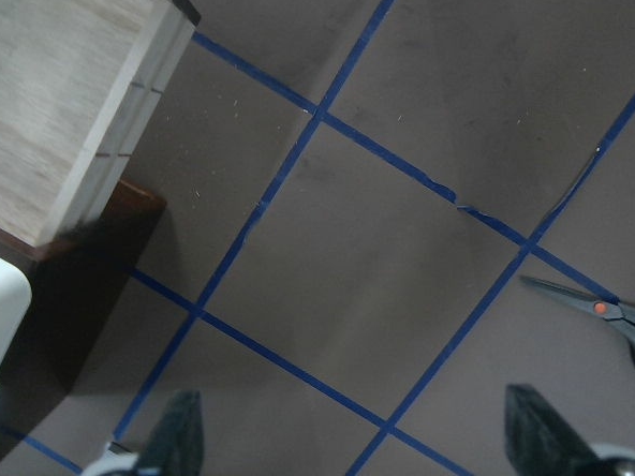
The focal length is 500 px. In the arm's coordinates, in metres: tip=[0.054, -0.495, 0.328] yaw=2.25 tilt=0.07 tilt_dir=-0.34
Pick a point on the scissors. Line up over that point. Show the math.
Scissors: pixel (634, 321)
Spot straight below the gripper: (347, 231)
Offset right in the image ~ 0.274 m
Offset up in the image ~ -0.090 m
Image right, in the arm's axes = (cos(yaw), sin(yaw)) = (cos(2.25), sin(2.25)) = (-0.628, 0.778)
Image up, in the arm's axes = (-sin(yaw), cos(yaw)) = (-0.778, -0.628)
Move = offset right * image right + offset up * image up = 0.274 * (-0.628, 0.778) + (-0.090) * (-0.778, -0.628) = (-0.102, 0.270) m
New position = tip + move = (0.054, -0.495) + (-0.102, 0.270) = (-0.048, -0.225) m
Length of the move = sqrt((-0.102)**2 + 0.270**2) = 0.289 m
Already lined up (within 0.02 m)? 0.289 >= 0.02, so no
